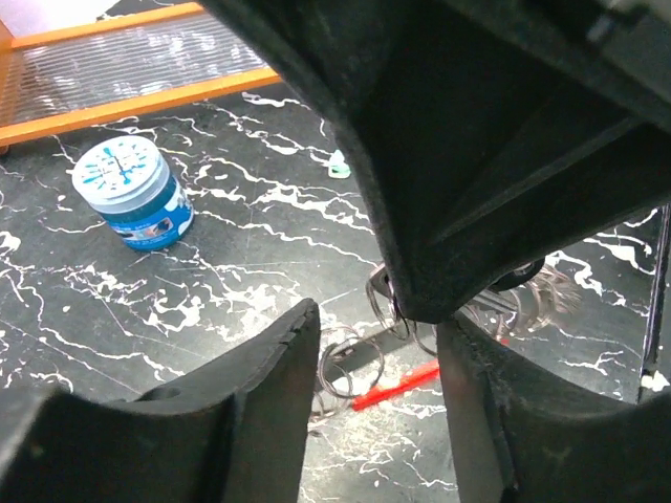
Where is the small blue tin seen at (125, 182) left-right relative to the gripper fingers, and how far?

Roughly 18.5 cm left for the small blue tin seen at (125, 182).

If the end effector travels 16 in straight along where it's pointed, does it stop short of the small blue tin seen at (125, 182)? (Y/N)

N.

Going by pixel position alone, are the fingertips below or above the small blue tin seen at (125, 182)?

The fingertips appear below the small blue tin seen at (125, 182) in the picture.

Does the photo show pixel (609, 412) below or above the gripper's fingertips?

Pixel (609, 412) appears below the gripper's fingertips in the photo.

